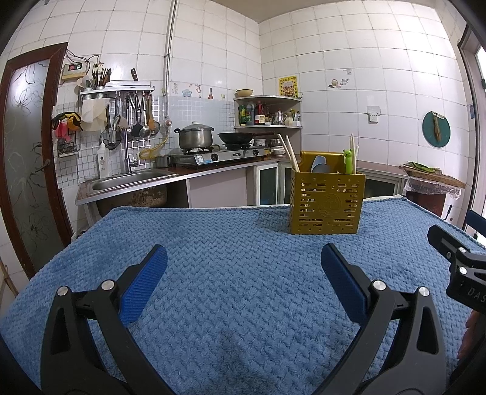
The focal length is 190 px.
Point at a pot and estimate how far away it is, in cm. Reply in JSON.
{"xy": [195, 136], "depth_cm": 120.8}
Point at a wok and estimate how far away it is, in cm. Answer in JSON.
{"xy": [235, 137], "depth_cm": 150.3}
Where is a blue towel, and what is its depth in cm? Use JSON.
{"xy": [237, 273], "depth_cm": 26.6}
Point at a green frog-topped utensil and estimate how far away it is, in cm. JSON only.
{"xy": [349, 160], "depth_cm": 36.9}
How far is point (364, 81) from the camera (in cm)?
133.1
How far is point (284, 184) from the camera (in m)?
1.66
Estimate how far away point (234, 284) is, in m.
0.24
